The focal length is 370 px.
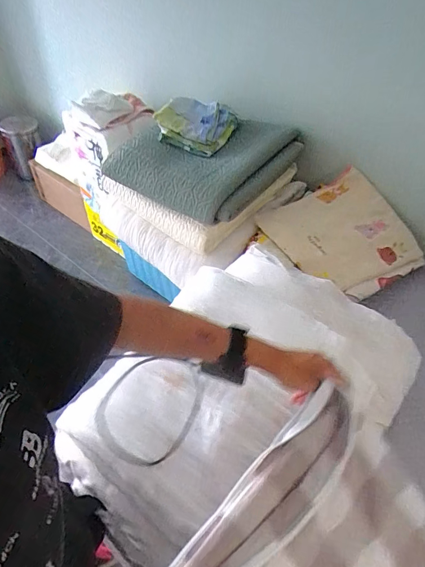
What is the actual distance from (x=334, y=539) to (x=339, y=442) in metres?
0.129

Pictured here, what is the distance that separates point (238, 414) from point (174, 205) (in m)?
0.708

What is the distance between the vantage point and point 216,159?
3.872ft

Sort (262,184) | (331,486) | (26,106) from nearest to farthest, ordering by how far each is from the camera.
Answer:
1. (331,486)
2. (262,184)
3. (26,106)

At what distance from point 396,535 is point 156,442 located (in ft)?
1.232

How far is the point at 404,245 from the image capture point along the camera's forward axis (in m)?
1.173

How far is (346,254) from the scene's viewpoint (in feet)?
3.590

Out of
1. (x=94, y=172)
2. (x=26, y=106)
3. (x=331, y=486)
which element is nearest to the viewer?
(x=331, y=486)

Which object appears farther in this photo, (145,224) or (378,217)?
(145,224)

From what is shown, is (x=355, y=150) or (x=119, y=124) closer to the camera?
(x=355, y=150)

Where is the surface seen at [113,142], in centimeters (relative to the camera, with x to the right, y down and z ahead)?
(-39.0, -55.6, 145.7)

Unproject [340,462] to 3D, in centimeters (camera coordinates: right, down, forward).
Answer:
(15.9, 22.1, 45.7)

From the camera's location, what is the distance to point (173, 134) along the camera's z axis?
4.022ft

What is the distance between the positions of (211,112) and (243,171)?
0.263 metres

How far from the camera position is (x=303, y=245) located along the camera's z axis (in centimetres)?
113.0

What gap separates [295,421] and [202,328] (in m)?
0.175

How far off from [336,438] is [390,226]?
2.959ft

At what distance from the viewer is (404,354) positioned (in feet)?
2.580

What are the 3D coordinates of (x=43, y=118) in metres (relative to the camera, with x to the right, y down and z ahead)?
(-0.919, -0.897, 2.007)

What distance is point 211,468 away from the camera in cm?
59.9

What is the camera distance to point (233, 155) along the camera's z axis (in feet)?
3.814

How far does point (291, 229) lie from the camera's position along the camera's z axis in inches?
46.12

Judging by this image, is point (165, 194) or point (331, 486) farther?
point (165, 194)
